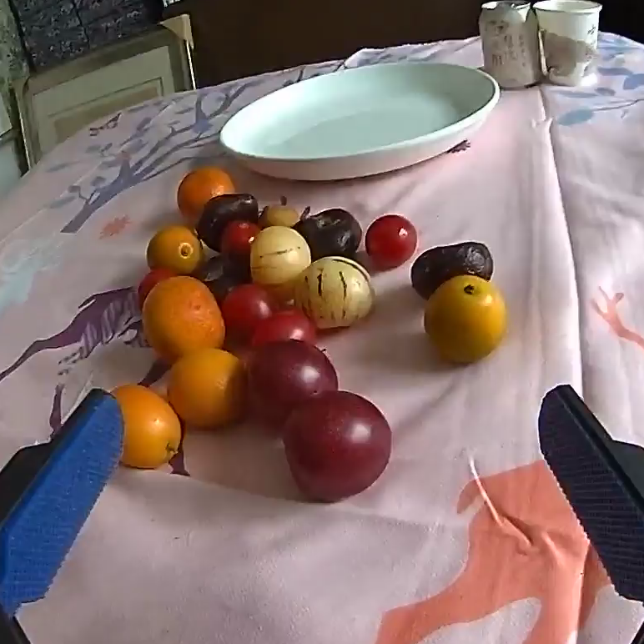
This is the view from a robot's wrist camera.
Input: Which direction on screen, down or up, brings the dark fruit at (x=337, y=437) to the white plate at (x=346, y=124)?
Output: up
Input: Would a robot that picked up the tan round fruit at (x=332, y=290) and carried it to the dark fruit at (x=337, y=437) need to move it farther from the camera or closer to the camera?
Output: closer
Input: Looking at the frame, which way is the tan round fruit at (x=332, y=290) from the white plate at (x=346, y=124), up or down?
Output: down
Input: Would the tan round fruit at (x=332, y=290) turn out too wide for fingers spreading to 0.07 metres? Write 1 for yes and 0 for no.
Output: 0
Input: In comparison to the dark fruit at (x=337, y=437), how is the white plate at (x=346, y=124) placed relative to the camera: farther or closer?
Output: farther
